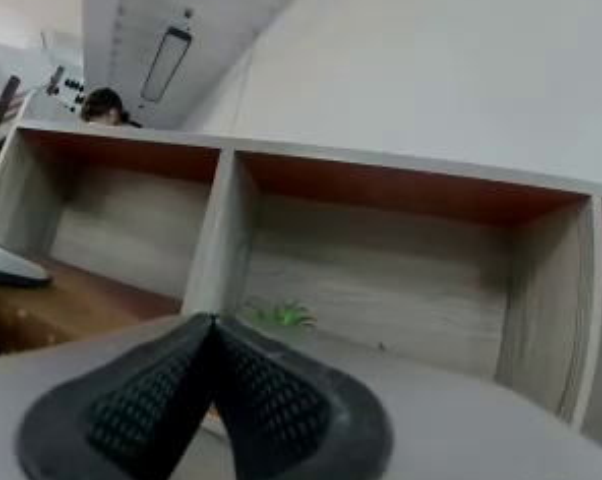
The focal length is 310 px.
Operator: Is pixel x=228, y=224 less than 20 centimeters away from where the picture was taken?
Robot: Nope.
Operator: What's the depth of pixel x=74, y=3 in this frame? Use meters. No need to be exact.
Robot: I'd estimate 2.26 meters.
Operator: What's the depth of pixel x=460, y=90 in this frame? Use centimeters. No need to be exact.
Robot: That's 66 centimeters.
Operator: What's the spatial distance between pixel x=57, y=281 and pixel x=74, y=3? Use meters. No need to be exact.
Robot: Roughly 4.20 meters in a straight line.
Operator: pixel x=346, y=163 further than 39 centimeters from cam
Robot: Nope.
